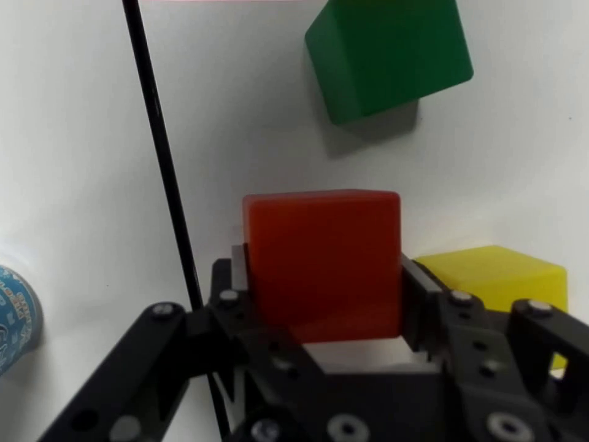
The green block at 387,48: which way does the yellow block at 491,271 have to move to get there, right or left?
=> Left.
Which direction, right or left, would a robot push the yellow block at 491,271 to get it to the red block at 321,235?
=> Left.
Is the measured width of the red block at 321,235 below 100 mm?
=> Yes.
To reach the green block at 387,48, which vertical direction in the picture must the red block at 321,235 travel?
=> Up.
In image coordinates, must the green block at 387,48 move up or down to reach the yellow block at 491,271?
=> Down.
